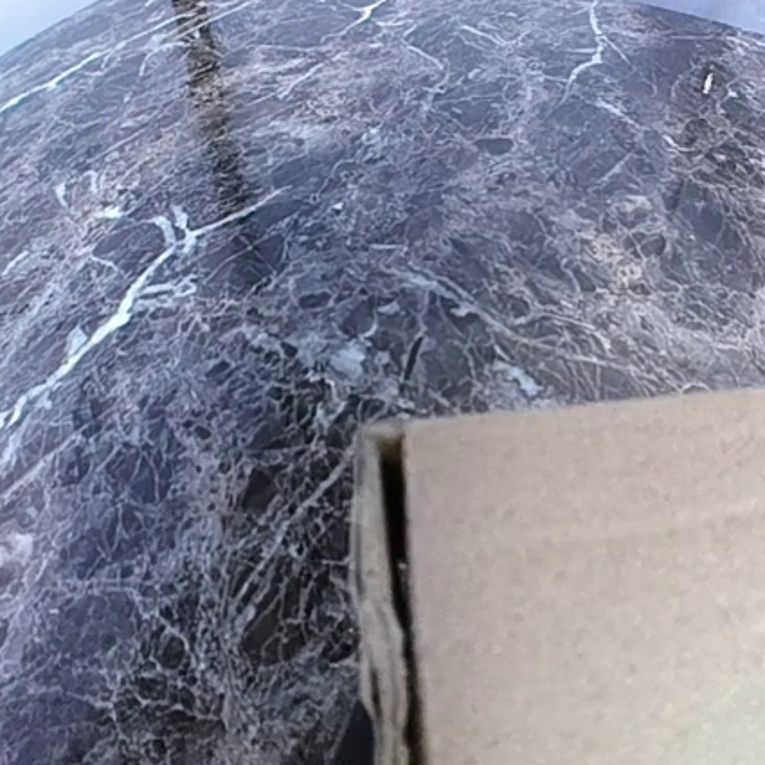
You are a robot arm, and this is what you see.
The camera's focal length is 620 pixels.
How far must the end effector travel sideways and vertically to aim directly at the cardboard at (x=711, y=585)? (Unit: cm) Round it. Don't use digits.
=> Right: two centimetres, then up: five centimetres.
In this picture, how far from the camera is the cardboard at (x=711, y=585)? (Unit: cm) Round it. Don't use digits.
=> Four centimetres.
